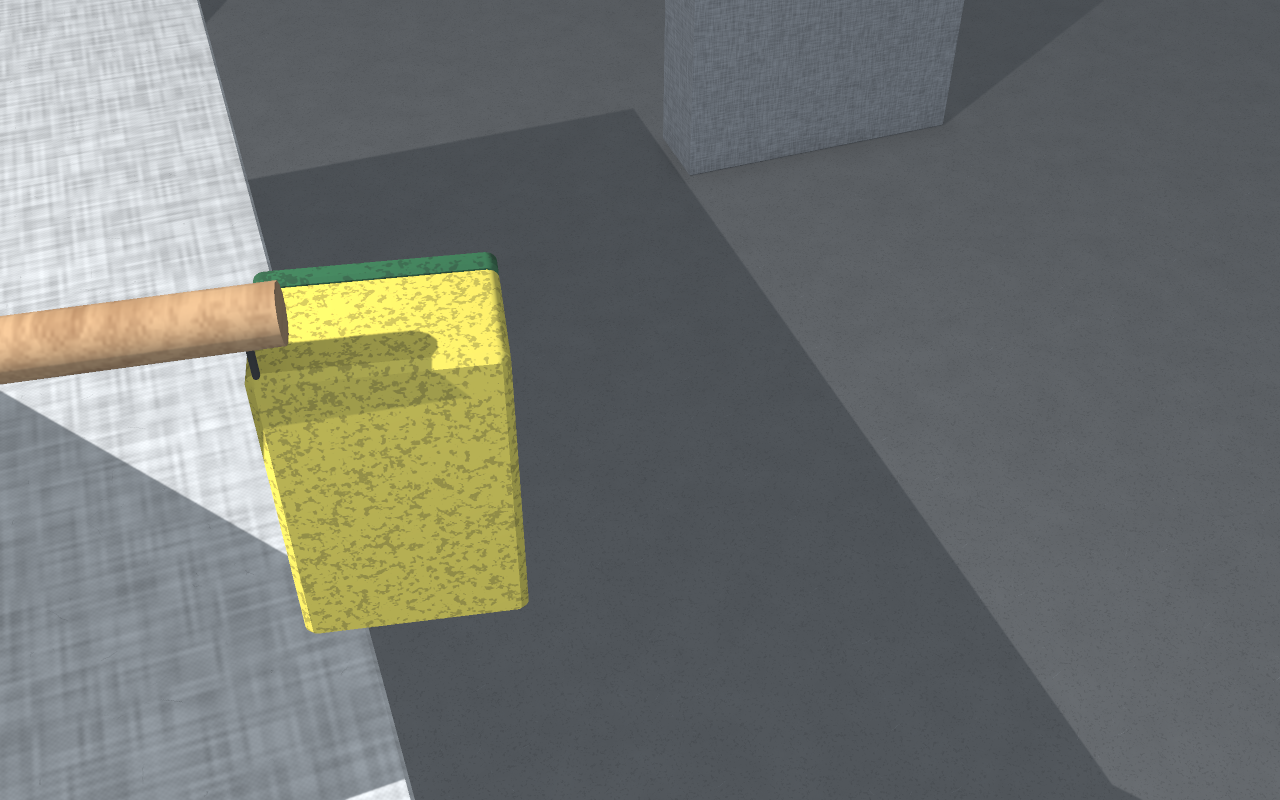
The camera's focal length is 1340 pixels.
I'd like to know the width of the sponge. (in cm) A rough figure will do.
About 6 cm, judging by the image.

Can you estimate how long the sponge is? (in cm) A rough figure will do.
9 cm end to end.

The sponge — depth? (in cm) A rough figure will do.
Roughly 30 cm from the viewpoint.

